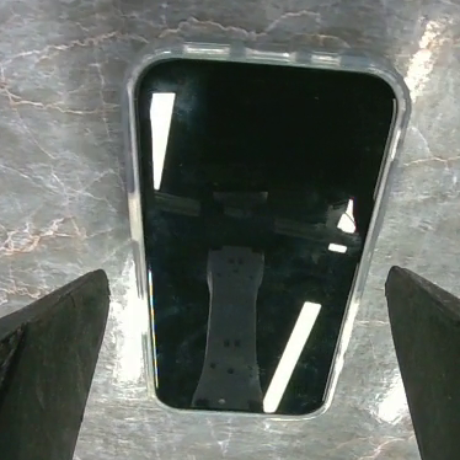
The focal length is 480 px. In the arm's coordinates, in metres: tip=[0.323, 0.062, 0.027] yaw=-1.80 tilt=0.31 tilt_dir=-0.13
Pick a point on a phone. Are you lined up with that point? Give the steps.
Phone: at (263, 149)
Going straight down, the gripper lands at: (248, 264)
Gap right in the image ≈ 0.005 m
Gap up in the image ≈ 0.041 m
Image right, in the arm's axes = (cos(yaw), sin(yaw)) = (cos(-1.80), sin(-1.80)) = (-0.227, -0.974)
Image up, in the arm's axes = (-sin(yaw), cos(yaw)) = (0.974, -0.227)
Move = gap right * image right + gap up * image up = 0.005 * (-0.227, -0.974) + 0.041 * (0.974, -0.227) = (0.039, -0.014) m
New position = tip + move = (0.323, 0.062) + (0.039, -0.014) = (0.362, 0.048) m
Length of the move = sqrt(0.039^2 + (-0.014)^2) = 0.041 m
Lined up (within 0.02 m)? 0.041 >= 0.02, so no
